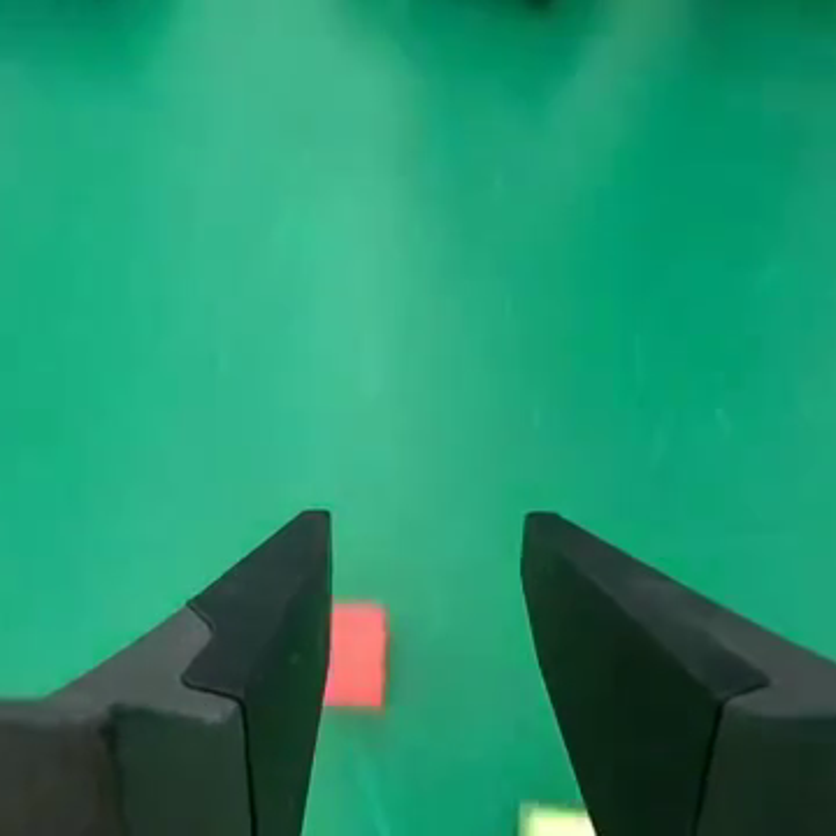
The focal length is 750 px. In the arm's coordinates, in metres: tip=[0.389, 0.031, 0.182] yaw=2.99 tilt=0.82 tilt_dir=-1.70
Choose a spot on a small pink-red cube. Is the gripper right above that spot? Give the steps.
Small pink-red cube: pixel (354, 658)
Where the gripper would land: (402, 708)
Error right in the picture: about -0.016 m
Error up in the picture: about 0.013 m
Picture right, in the arm's axes = (cos(yaw), sin(yaw)) = (cos(2.99), sin(2.99)) = (-0.989, 0.151)
Picture up, in the arm's axes = (-sin(yaw), cos(yaw)) = (-0.151, -0.989)
Move = error right * picture right + error up * picture up = -0.016 * (-0.989, 0.151) + 0.013 * (-0.151, -0.989) = (0.014, -0.015) m
Goal = tip + move = (0.389, 0.031) + (0.014, -0.015) = (0.403, 0.016) m
Distance to move = sqrt(0.014^2 + (-0.015)^2) = 0.021 m
Lined up (within 0.02 m)? 0.021 >= 0.02, so no
